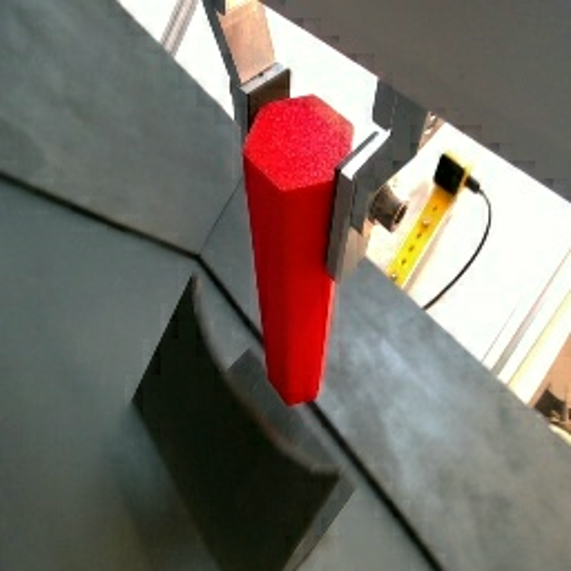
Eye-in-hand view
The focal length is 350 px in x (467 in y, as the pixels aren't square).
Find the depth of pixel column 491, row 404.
around 413 mm
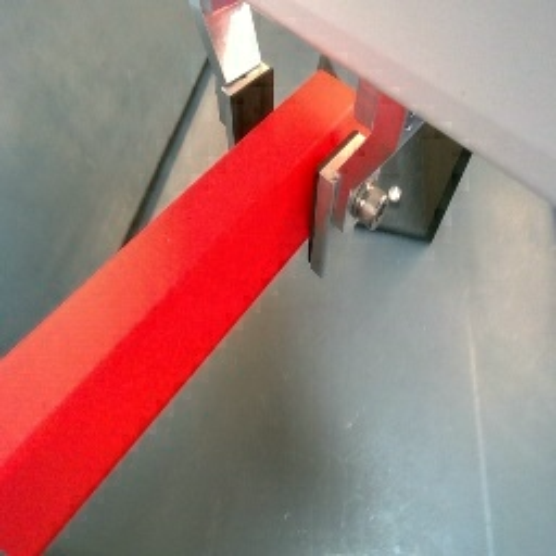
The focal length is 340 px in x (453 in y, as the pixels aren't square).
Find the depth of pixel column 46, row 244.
around 211 mm
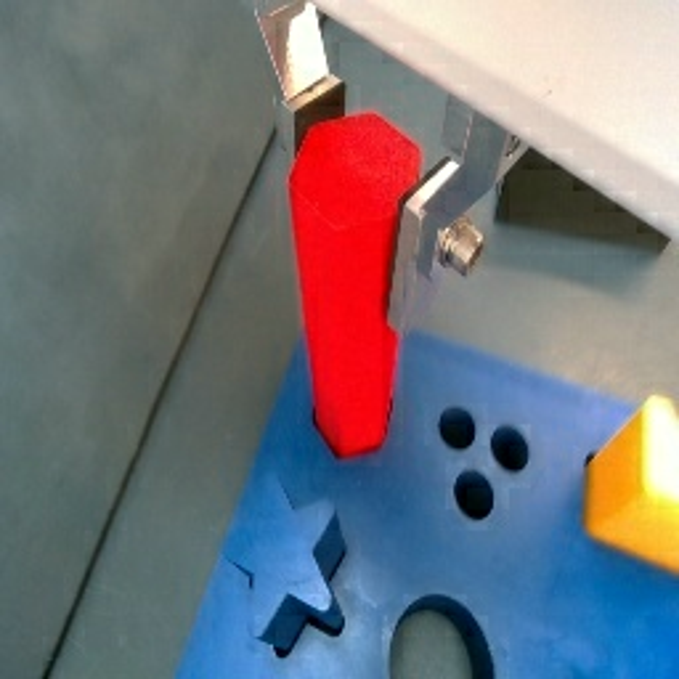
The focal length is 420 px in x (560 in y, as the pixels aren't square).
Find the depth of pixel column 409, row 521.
around 200 mm
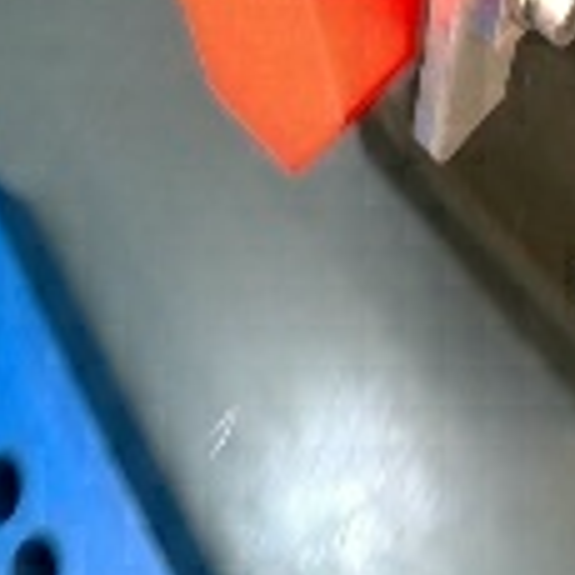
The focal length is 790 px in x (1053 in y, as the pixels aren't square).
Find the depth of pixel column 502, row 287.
around 305 mm
